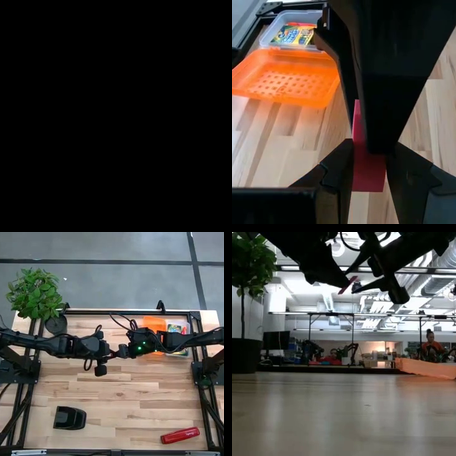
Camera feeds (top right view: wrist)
> I want to know how far the yellow-green crayon box at <293, 34> is from the camera.
(1) 471 mm
(2) 215 mm
(1)
> How far is the orange lid at <281, 78> away from the yellow-green crayon box at <293, 34>?
(1) 116 mm
(2) 60 mm
(1)
> Work out whether the orange lid at <281, 78> or the small pink eraser at <369, 174> is the more distant one.
(1) the orange lid
(2) the small pink eraser
(1)
> From the viewpoint of this shot, is pixel <404, 178> under 200 mm away?
(1) No
(2) Yes
(2)
> Measure the straight-line distance from pixel <244, 75> to the small pink eraser at <369, 174>.
(1) 241 mm
(2) 148 mm
(3) 392 mm
(3)
> please estimate depth for pixel <453, 100>
(1) 1189 mm
(2) 338 mm
(3) 514 mm
(4) 782 mm
(2)
> What's the distance from my viewpoint to pixel <247, 67>?
(1) 152 mm
(2) 255 mm
(3) 427 mm
(3)
